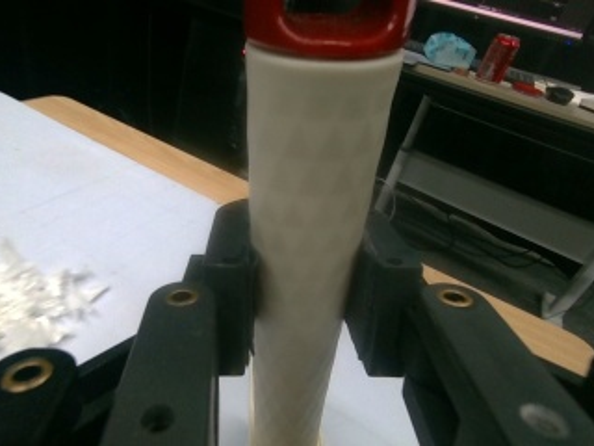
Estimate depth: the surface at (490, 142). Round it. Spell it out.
One hundred fifty centimetres

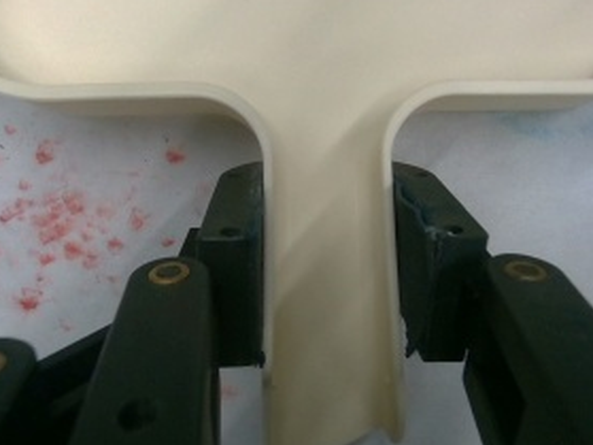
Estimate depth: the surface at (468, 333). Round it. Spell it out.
Eight centimetres

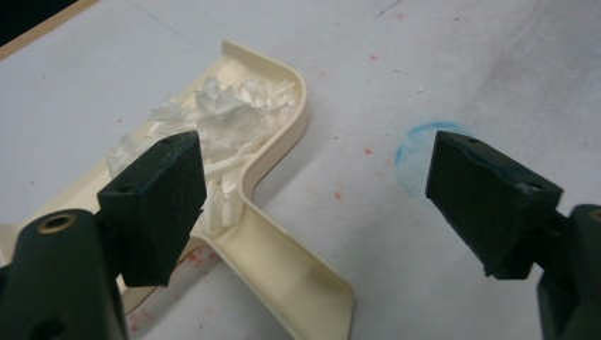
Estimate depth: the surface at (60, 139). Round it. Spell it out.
Twenty-three centimetres

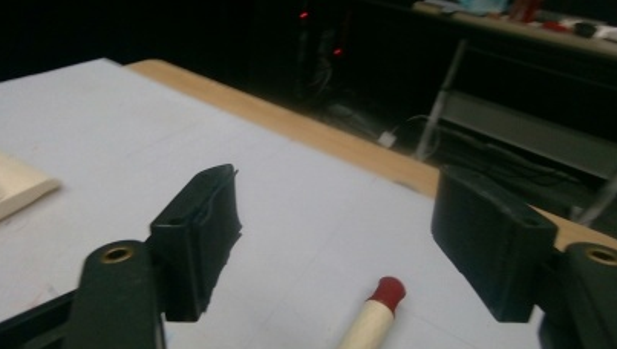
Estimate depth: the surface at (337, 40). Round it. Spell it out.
One hundred ninety-one centimetres

